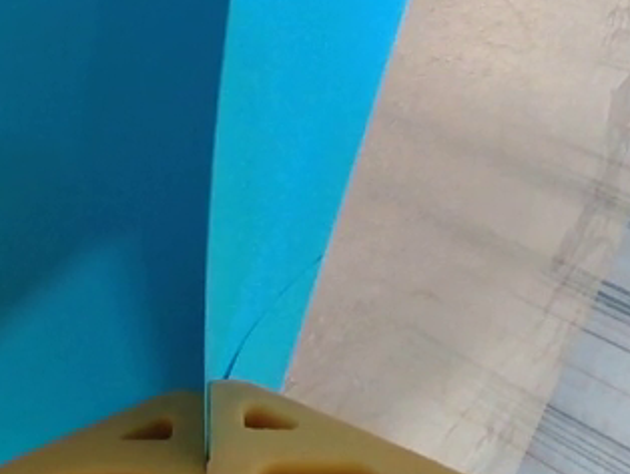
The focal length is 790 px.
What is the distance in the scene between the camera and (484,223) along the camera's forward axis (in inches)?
11.46

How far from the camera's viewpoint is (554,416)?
0.715m

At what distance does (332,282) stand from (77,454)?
12.4 centimetres

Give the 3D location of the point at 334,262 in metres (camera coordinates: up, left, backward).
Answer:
(-0.006, -0.004, -0.192)

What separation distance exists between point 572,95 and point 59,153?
10.81 inches

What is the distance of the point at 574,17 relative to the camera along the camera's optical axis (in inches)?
10.93

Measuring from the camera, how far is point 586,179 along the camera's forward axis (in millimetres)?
417

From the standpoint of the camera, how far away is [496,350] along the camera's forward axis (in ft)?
1.330

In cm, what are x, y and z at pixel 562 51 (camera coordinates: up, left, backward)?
(6.5, -8.5, -28.0)

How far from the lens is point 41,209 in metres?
0.085

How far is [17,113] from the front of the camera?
0.079 meters

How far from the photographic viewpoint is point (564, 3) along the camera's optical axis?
0.260 metres

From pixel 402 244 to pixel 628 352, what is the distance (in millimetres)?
515

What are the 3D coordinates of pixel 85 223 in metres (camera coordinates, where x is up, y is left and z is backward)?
(0.001, 0.026, -0.087)

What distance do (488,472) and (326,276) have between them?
41.2 cm

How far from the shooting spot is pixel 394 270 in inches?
9.10
